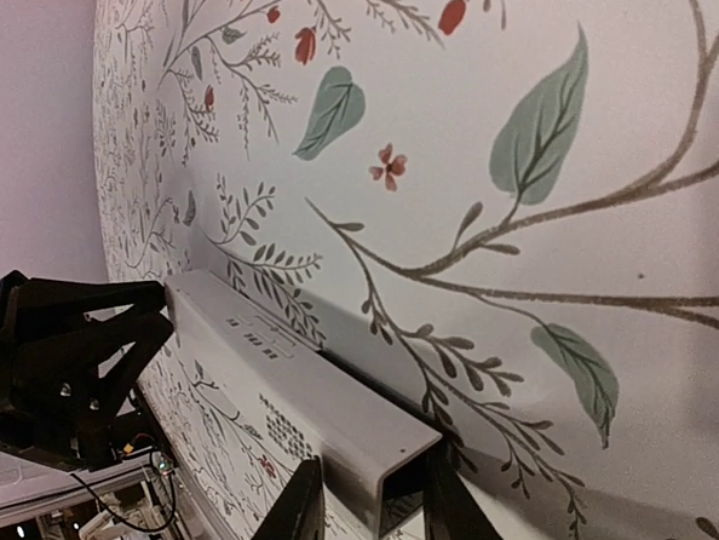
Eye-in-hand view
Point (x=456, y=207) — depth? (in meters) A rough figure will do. 0.08 m
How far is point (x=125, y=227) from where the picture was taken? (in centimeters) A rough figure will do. 39 cm
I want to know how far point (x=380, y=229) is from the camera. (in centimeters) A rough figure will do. 10 cm
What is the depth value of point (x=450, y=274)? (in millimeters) 87 mm
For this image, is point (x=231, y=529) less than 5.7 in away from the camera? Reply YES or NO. NO
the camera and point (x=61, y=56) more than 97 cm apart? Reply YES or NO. NO
